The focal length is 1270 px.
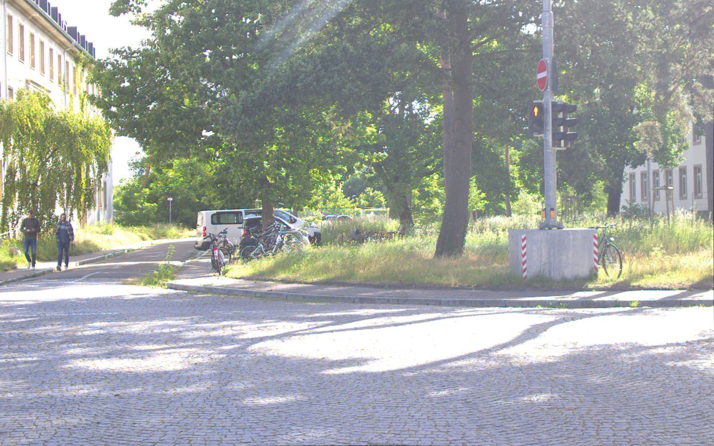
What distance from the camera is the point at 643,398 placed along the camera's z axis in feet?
33.9

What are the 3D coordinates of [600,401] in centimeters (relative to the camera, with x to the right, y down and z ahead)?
(196, 146, 1017)

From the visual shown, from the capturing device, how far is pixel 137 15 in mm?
45269

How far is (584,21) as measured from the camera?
85.8ft

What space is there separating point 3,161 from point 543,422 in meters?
49.0

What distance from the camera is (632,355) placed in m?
13.2

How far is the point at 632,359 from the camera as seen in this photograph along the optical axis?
12.8 meters

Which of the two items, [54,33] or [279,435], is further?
[54,33]

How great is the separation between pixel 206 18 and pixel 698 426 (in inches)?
1350

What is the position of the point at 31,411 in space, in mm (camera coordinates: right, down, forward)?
(-2515, 1492, 9932)

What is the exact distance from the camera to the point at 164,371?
488 inches

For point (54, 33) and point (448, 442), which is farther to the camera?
point (54, 33)

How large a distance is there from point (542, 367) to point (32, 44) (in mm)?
54440

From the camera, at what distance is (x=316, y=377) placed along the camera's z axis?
11.8 m

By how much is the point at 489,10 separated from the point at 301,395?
17.9 m

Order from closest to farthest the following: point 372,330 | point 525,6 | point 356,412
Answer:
point 356,412 < point 372,330 < point 525,6

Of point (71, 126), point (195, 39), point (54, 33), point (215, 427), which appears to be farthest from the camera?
point (54, 33)

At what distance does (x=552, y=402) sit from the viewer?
1005 cm

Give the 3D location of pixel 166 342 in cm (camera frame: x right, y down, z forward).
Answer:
(-222, 145, 1508)

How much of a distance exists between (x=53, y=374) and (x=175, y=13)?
34.9 meters

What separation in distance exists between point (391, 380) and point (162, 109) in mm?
32993

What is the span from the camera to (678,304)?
20511mm

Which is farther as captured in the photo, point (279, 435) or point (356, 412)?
point (356, 412)
